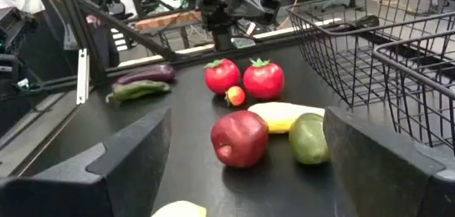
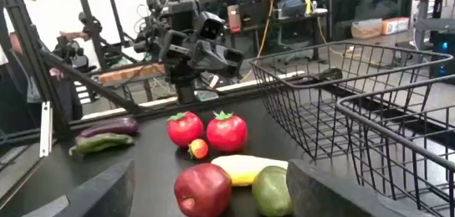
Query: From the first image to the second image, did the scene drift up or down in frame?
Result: Down
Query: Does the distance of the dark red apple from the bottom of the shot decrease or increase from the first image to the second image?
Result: Decrease
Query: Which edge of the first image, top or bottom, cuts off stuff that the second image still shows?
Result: Top
